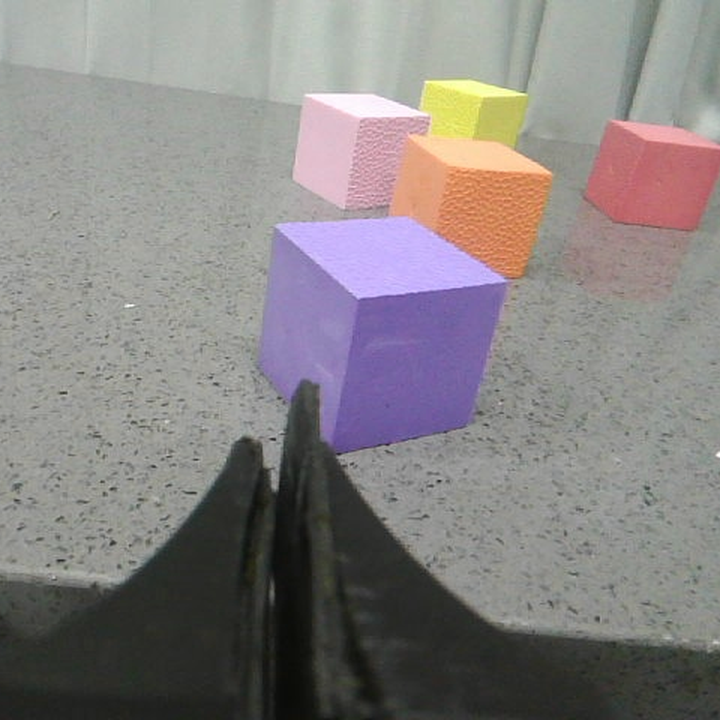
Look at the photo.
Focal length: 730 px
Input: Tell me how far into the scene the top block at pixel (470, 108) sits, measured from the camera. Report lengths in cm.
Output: 58.0 centimetres
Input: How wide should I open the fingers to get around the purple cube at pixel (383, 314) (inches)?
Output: 3.2 inches
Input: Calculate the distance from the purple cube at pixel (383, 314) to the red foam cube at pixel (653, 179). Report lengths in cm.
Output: 37.6 centimetres
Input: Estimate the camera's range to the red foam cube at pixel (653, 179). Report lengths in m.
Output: 0.512 metres
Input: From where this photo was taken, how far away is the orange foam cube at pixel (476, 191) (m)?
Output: 0.374 metres
